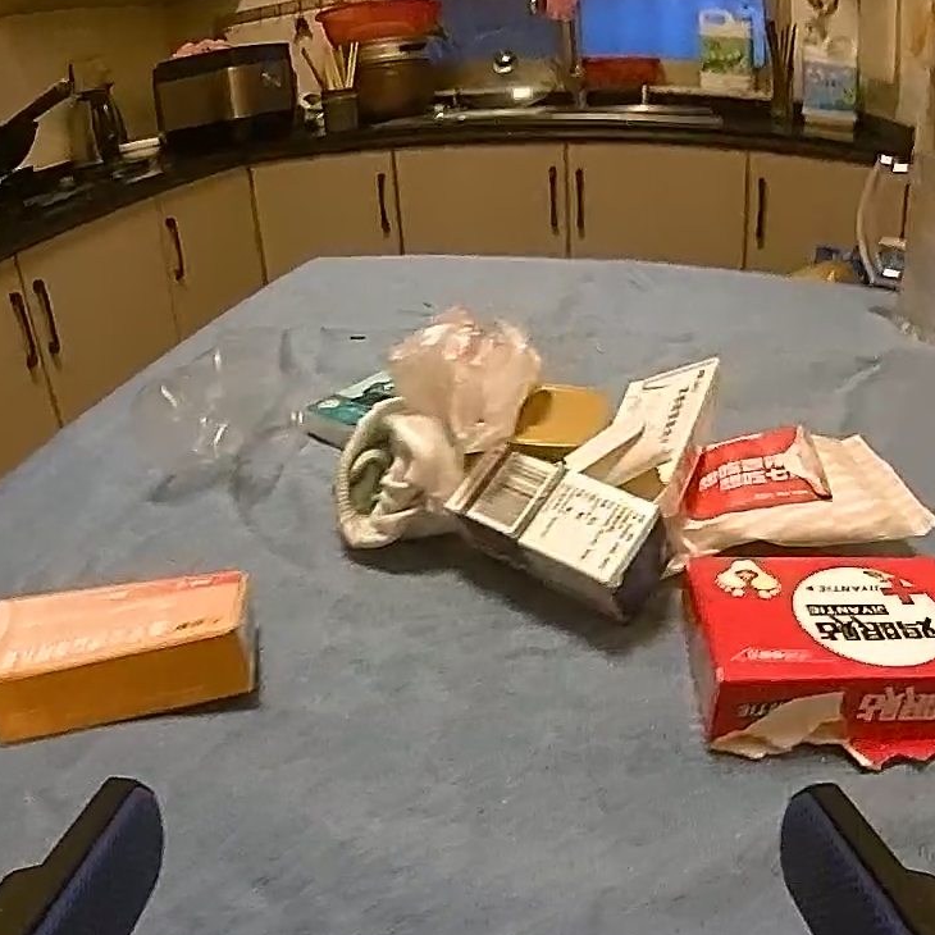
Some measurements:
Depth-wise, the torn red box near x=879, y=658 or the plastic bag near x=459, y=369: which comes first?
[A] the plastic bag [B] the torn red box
B
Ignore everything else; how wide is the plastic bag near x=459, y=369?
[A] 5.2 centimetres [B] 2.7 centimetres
A
